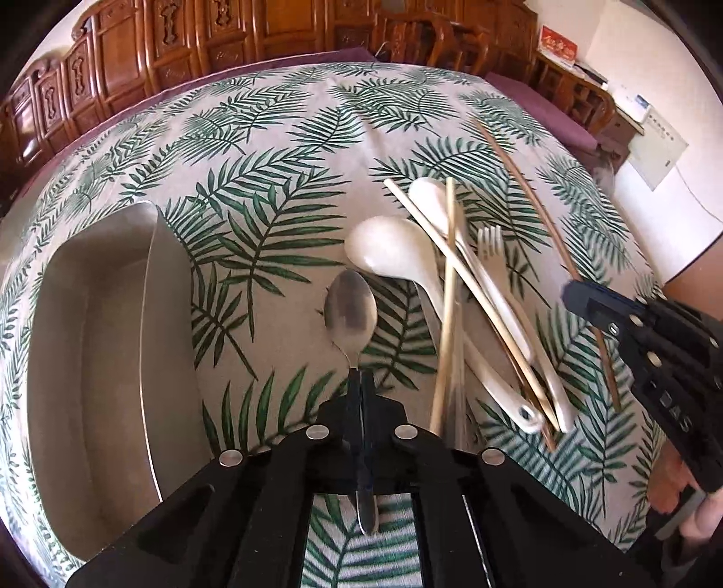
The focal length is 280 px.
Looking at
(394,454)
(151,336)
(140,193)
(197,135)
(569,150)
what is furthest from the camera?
(569,150)

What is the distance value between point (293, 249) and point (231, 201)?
0.249 feet

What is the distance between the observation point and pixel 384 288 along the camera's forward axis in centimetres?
17.0

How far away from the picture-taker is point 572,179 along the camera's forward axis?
0.265 meters

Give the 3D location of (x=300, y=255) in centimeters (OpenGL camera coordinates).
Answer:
(-3.9, 3.4, -17.6)

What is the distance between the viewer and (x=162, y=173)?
0.211 meters

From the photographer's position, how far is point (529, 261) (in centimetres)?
19.1

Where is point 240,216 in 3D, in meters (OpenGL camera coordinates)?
(-0.090, 0.068, -0.186)

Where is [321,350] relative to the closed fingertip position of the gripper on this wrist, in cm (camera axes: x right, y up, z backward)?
(-2.2, 1.2, -2.0)

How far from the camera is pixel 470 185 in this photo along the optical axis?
222mm

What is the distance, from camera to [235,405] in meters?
0.133

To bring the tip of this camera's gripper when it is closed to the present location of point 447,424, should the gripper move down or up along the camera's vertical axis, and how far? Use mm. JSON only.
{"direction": "down", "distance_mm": 27}

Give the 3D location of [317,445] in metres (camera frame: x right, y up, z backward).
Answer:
(-0.012, -0.040, -0.073)

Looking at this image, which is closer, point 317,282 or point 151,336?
point 151,336

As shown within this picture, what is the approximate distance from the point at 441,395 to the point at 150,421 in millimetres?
135

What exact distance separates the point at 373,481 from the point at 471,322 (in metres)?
0.127

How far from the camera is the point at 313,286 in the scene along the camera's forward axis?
16.7 centimetres

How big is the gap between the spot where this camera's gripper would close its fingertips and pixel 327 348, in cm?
3.1

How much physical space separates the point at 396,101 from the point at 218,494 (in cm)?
40.8

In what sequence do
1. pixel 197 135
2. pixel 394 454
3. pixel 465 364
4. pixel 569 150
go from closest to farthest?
pixel 394 454
pixel 465 364
pixel 197 135
pixel 569 150

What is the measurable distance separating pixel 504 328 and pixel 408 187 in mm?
134

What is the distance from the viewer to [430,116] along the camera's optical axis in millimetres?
280

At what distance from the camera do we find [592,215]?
23.7 centimetres

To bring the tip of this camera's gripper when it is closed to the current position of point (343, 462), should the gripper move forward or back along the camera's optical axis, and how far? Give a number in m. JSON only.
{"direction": "back", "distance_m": 0.061}

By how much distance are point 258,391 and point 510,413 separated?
0.461 feet

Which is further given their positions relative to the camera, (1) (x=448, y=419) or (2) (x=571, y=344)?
(2) (x=571, y=344)
